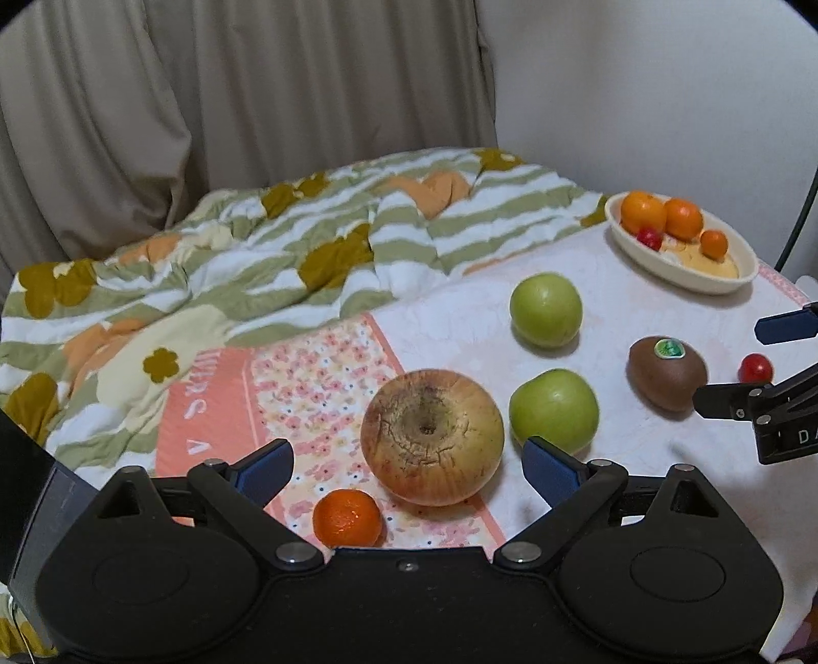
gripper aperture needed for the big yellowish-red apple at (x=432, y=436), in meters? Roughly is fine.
Roughly 0.07 m

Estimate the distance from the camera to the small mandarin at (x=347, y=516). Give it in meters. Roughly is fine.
Roughly 0.18 m

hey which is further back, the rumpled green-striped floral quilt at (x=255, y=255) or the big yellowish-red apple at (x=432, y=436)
The rumpled green-striped floral quilt

